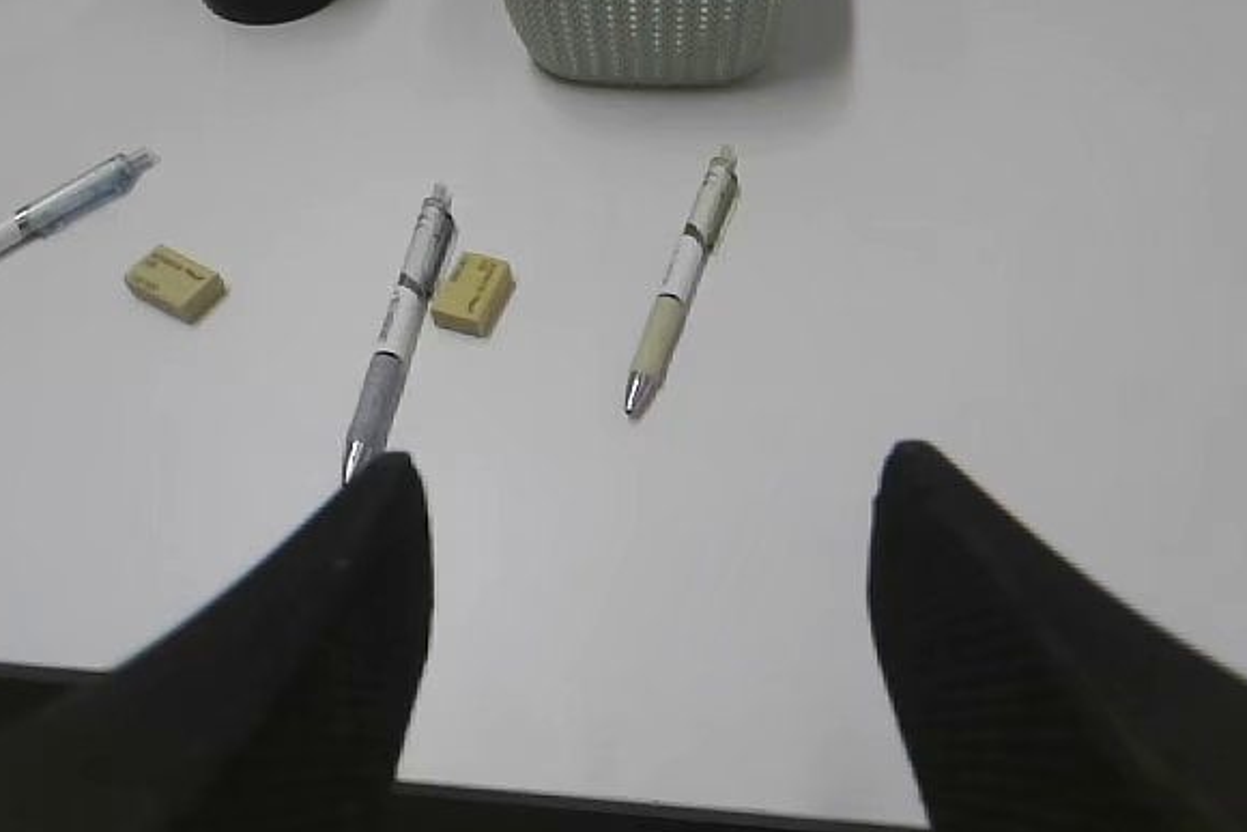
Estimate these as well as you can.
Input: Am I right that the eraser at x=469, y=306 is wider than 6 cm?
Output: No
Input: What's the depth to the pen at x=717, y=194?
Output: Approximately 44.8 cm
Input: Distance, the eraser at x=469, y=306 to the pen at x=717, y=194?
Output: Approximately 11.6 cm
